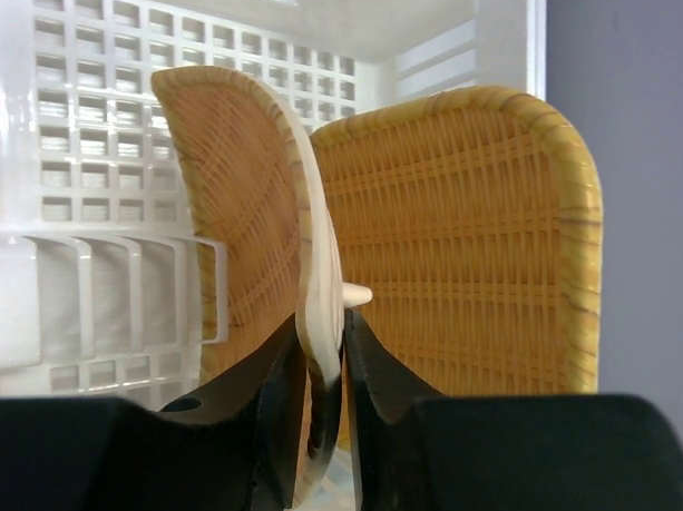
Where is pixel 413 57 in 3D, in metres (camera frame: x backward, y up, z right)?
(-0.335, 0.150, 0.055)

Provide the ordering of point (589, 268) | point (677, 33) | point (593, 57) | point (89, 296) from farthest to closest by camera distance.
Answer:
point (593, 57)
point (677, 33)
point (89, 296)
point (589, 268)

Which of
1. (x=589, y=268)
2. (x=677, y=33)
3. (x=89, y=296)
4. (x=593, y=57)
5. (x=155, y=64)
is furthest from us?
(x=593, y=57)

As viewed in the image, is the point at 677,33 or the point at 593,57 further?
the point at 593,57

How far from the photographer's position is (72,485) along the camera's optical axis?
30 mm

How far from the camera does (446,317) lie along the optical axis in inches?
8.83

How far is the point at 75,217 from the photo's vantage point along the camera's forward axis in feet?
0.835

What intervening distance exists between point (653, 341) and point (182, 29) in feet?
1.644

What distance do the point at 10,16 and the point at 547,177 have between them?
0.283 meters

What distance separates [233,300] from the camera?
258 millimetres

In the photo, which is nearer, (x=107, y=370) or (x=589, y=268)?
(x=589, y=268)

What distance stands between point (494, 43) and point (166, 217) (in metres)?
0.234

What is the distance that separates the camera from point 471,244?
211 mm

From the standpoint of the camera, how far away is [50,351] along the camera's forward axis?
21.6 centimetres

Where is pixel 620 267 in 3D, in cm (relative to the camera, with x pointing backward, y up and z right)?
(-46.0, -1.3, 29.4)

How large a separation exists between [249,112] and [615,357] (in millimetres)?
469

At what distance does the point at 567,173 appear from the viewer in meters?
0.167

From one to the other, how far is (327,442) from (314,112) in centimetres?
27.5

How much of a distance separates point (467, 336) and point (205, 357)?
6.23 inches

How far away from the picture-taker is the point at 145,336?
0.835ft

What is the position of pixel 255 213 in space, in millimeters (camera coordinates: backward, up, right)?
(-225, 21, -44)

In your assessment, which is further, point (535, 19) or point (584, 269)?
point (535, 19)

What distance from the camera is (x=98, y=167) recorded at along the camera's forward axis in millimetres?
260
